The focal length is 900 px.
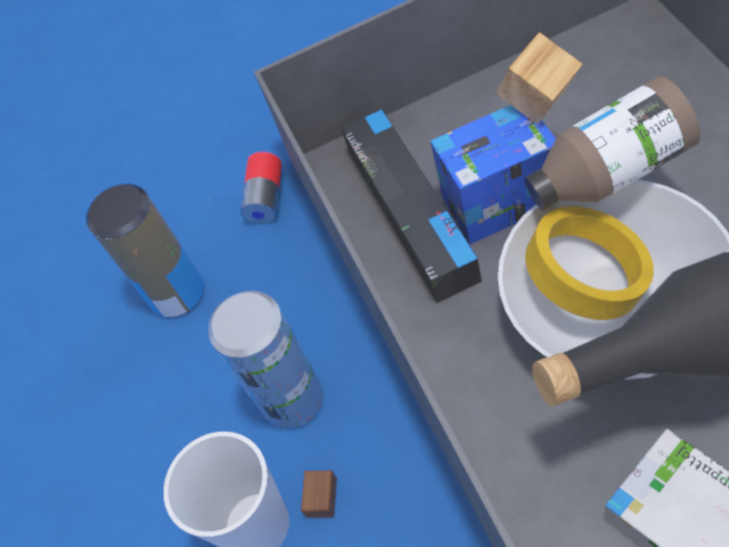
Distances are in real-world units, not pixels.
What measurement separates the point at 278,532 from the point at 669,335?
309mm

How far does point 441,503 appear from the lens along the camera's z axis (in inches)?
26.39

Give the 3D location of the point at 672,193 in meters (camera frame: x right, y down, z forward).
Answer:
(0.241, -0.063, 0.705)

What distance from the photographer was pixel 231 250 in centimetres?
83.8

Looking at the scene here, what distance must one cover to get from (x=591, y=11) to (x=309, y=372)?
47.1cm

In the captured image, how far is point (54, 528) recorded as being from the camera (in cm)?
72.3

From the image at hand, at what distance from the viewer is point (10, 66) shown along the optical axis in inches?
41.26

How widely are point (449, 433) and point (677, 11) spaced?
525 millimetres

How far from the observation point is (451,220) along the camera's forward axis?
755 millimetres

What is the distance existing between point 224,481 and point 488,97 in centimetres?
44.1

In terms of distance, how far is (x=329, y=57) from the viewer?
801 mm

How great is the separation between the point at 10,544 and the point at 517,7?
64.4cm

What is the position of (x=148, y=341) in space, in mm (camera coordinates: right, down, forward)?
(-192, 60, 801)

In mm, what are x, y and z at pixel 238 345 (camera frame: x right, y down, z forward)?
(-86, 50, 620)

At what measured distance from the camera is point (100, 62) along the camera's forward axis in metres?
1.020

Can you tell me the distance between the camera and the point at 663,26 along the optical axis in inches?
34.41

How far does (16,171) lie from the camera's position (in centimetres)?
95.2
